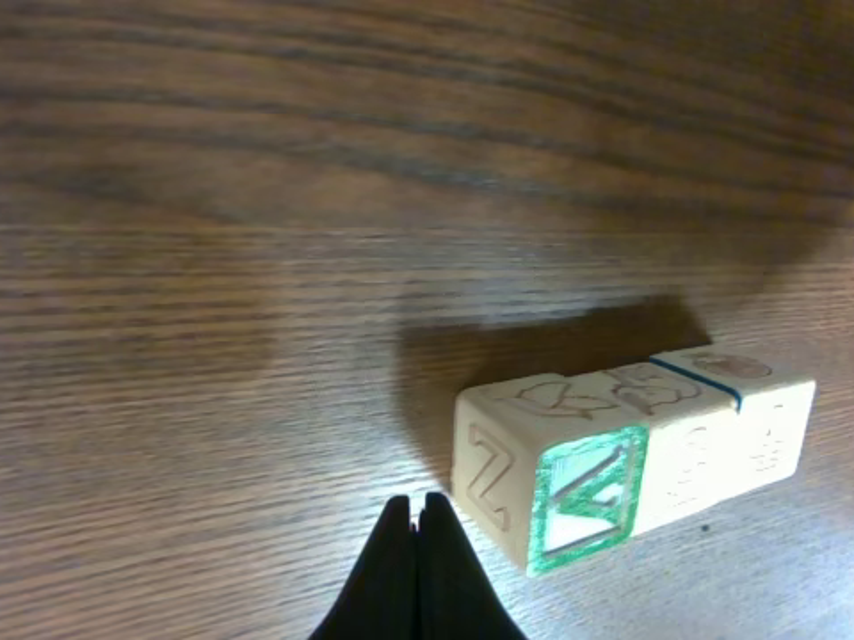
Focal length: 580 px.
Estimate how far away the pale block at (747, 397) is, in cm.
15.3
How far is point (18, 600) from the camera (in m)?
0.10
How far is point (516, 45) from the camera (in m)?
0.12
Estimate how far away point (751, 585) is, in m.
0.23
